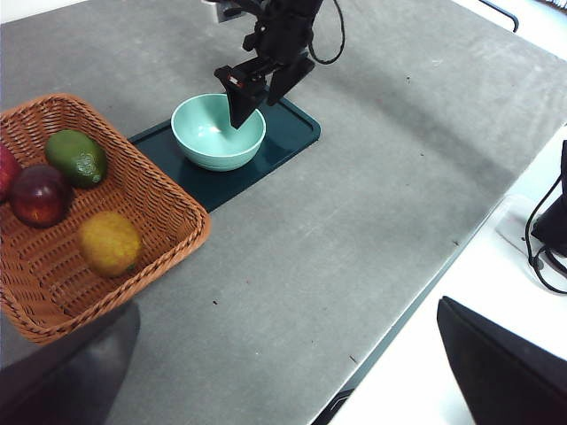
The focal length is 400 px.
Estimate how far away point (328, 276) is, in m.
0.472
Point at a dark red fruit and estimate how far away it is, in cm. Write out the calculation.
Position in the image: (41, 194)
Edge pixels: (22, 169), (57, 223)
Apparent size = √((57 - 22)² + (223 - 169)²) = 64 px
Actual size ≈ 6.6 cm
Depth = focal length · actual size / apparent size = 400 · 6.6 / 64 = 41.2 cm
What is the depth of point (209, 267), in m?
0.460
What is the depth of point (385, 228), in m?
0.527
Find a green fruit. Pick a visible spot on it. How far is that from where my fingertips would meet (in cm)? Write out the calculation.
Where the fingertips would meet: pixel (293, 309), depth ≈ 12.3 cm
Green fruit: pixel (77, 158), depth ≈ 45.2 cm
Forward = object depth - fingertip depth = 45.2 - 12.3 = 32.9 cm
Right of the fingertips ≈ -23.9 cm
Down from the fingertips ≈ -9.1 cm
Distance = √(forward² + right² + down²) = √(32.9² + (-23.9)² + (-9.1)²) = 41.7 cm
